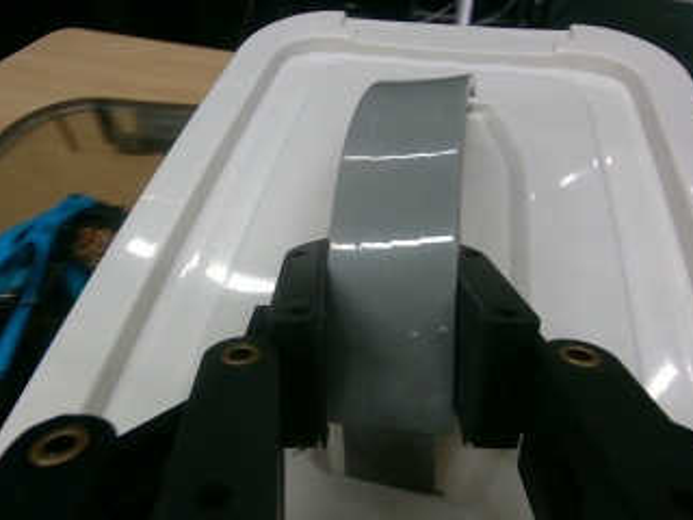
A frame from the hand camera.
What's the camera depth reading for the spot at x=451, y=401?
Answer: 8.6 centimetres.
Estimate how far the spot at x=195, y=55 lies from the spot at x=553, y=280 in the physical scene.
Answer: 54.4 centimetres.
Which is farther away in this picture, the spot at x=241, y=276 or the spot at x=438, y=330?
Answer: The spot at x=241, y=276.
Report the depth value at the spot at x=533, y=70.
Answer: 19.9 centimetres.
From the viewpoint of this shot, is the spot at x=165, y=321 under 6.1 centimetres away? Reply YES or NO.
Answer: NO.
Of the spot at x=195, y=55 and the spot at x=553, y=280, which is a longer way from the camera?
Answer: The spot at x=195, y=55.
